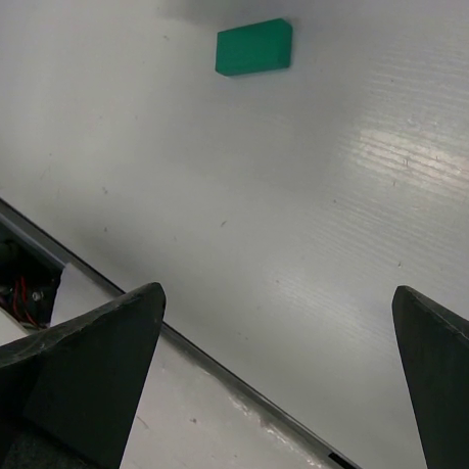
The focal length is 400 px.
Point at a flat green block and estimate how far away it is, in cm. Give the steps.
Location: (253, 47)
Endpoints: (250, 25), (257, 72)
Span in pixels = sqrt((257 - 250)**2 + (72 - 25)**2) = 48 px
True span ~ 3.2 cm
Distance = focal length * true span / span in pixels = 400 * 3.2 / 48 = 26.7 cm
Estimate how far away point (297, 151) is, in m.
0.28
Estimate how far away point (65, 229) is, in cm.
45.1
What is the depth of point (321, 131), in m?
0.27
